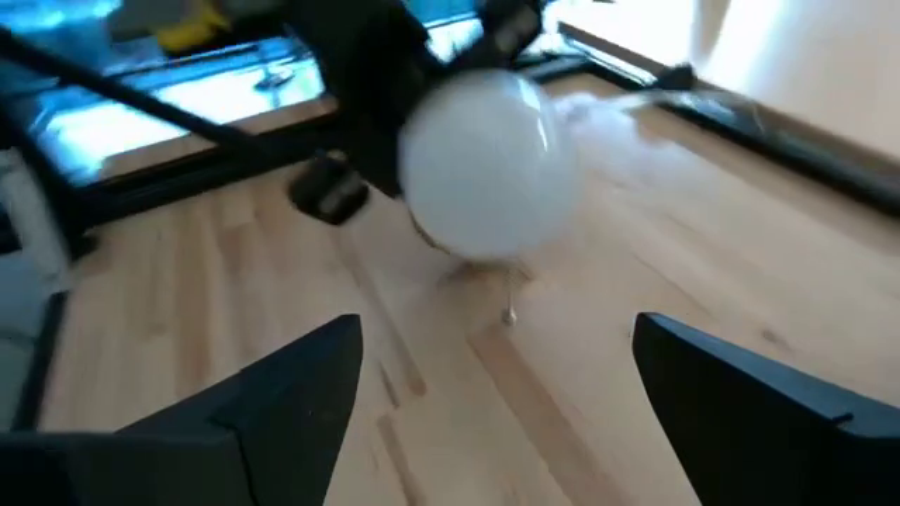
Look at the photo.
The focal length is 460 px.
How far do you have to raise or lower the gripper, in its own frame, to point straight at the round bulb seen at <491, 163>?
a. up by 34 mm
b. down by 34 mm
a
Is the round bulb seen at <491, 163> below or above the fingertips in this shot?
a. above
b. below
a
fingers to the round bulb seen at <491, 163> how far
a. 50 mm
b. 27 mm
a
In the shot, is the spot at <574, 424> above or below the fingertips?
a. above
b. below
b
